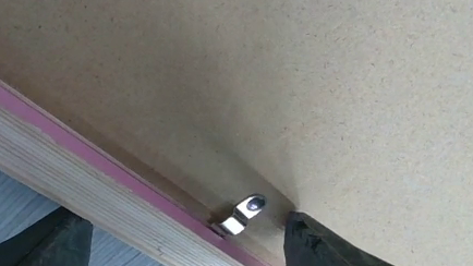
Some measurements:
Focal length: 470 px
1. Tell me whether the small metal clip at pixel (229, 227) is left or right of the end effector.
Right.
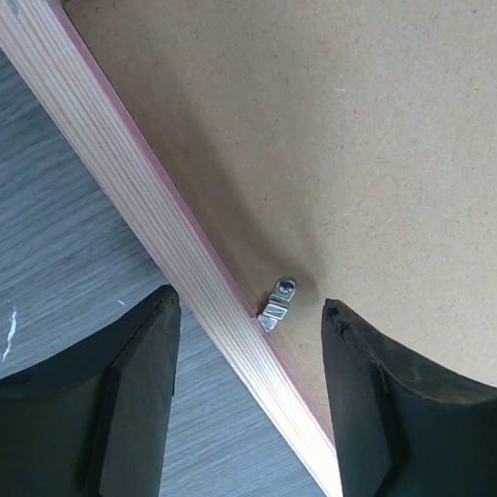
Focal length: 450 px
2. Tell me whether the small metal clip at pixel (285, 289) is left or right of the end effector.
Right.
